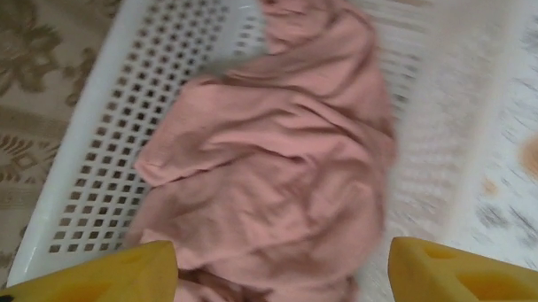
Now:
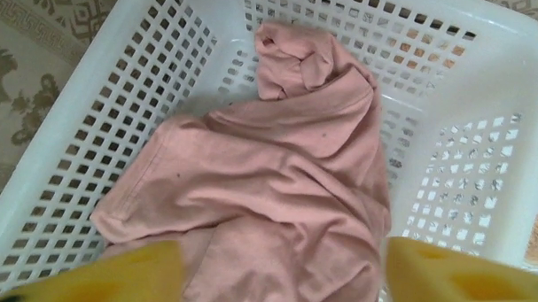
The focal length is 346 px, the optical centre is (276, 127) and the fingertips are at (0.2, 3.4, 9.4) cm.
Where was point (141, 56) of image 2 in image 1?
[158, 26]
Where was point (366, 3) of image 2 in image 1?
out of view
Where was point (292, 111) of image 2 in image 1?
[295, 59]
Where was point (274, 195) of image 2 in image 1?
[281, 130]
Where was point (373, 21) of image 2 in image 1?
out of view
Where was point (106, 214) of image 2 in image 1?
[146, 162]
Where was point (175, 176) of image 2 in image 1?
[200, 128]
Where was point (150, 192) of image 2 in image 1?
[180, 143]
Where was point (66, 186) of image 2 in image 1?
[110, 137]
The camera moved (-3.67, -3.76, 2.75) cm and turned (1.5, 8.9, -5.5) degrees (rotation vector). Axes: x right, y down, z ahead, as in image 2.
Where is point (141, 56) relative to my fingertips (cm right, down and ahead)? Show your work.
In image 1: (158, 26)
Lens distortion: small
Without the rotation = (158, 26) rotated by (-1.5, -8.9, 5.5) degrees = (106, 15)
Shift in y = 15 - 56 = -41 px
Pixels from centre = 15 - 127 = -112 px
Depth = (focal length * move down - pixels from centre * move ahead) / shift = (346 * (-3.76) - (-112) * 2.75) / (-41) = (-1300.96 - (-308)) / (-41) = -992.96 / (-41) = 24.2 cm
Right of the camera = (x - centre x) * depth / focal length = (141 - 276) * 24.2 / 346 = -9.4 cm
Down from the camera = (y - centre y) * depth / focal length = (56 - 127) * 24.2 / 346 = -5.0 cm
Offset = (right, down, depth) - fingertips = (-9.4, -5.0, 24.2) - (0.2, 3.4, 9.4) = (-9.6, -8.4, 14.8) cm
If I closed now, would that point be between the fingertips? no
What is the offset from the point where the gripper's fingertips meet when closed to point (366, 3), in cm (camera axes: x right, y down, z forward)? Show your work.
In image 1: out of view, so can't triangulate
Estimated depth: about 22.7 cm
Right of the camera = (x - centre x) * depth / focal length = (366 - 276) * 22.7 / 346 = 5.9 cm
Down from the camera = (y - centre y) * depth / focal length = (3 - 127) * 22.7 / 346 = -8.1 cm
Offset = (right, down, depth) - fingertips = (5.9, -8.1, 22.7) - (0.2, 3.4, 9.4) = (5.7, -11.5, 13.3) cm
If I closed now, would that point be between the fingertips? no
